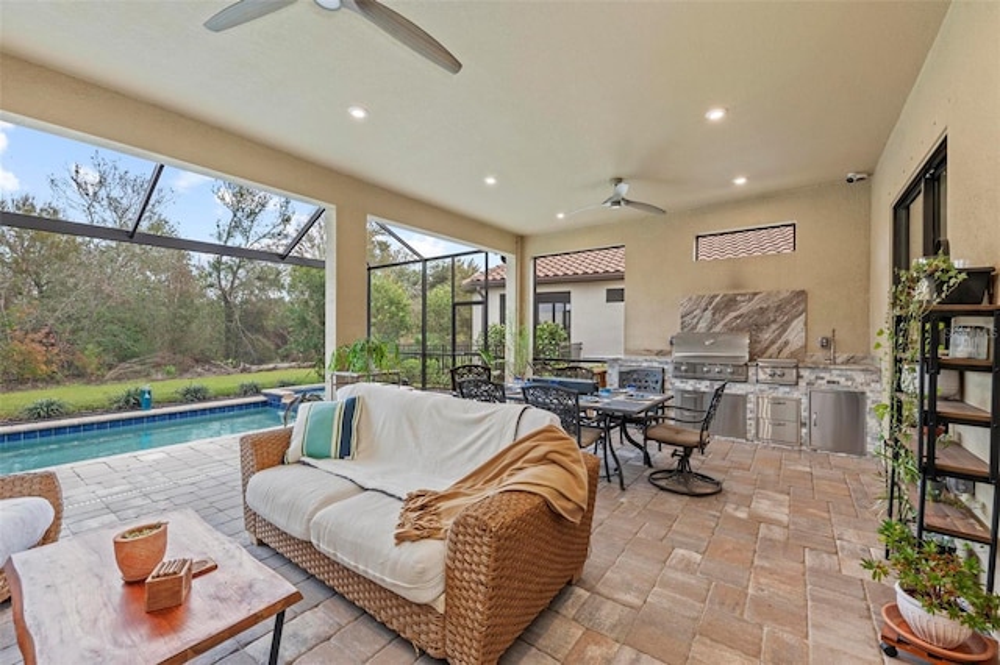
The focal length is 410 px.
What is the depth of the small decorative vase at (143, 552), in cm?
143.0
